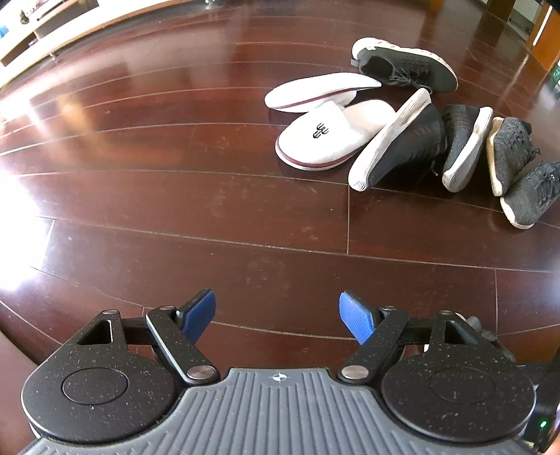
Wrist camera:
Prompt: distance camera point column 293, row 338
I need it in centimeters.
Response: It's roughly 33.2 centimeters from the lens.

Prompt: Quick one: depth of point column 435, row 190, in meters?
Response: I'd estimate 0.405 meters.

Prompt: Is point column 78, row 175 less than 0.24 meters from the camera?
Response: nope

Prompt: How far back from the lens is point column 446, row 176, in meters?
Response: I'd estimate 0.350 meters.

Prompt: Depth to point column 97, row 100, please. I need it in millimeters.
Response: It's roughly 550 millimeters from the lens.

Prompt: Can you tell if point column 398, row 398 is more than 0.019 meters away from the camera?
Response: yep

